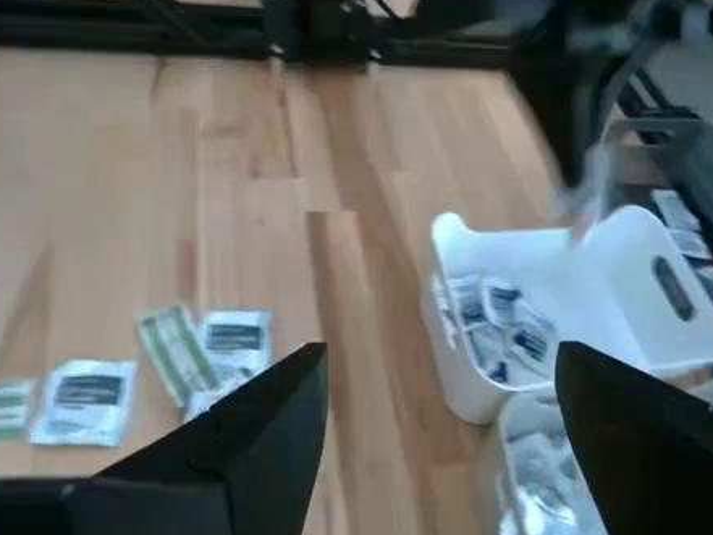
**On the screen, to get to the small silvery-white sachet @ <91, 385>, which vertical direction does the white bin @ <590, 285> need to take? Answer in JSON.**
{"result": "down"}

**Which horizontal direction does the white bin @ <590, 285> take toward the small silvery-white sachet @ <91, 385> in this image, right or left? Answer in JSON.**
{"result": "left"}

**Is the small silvery-white sachet @ <91, 385> too wide for the jaws at an opening of 10 cm? Answer in JSON.**
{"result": false}

